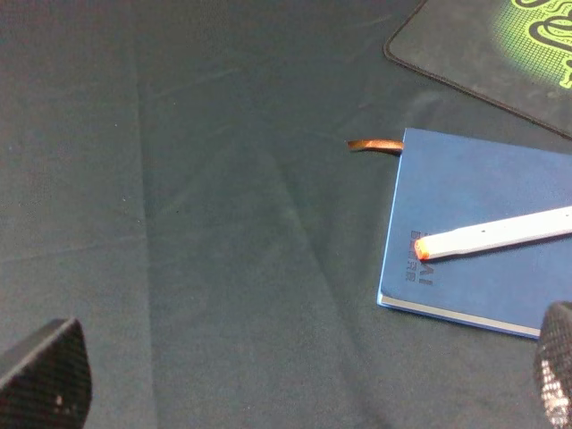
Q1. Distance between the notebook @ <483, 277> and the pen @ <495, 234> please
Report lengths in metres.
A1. Roughly 0.031 m.

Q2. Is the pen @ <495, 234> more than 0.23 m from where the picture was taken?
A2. Yes

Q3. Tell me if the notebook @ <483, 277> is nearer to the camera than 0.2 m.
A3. No

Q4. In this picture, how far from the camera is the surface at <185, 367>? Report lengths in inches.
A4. Around 13.6 in.

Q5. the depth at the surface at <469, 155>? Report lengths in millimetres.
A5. Maybe 421 mm.

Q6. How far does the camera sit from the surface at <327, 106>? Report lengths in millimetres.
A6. The camera is 468 mm from the surface at <327, 106>.

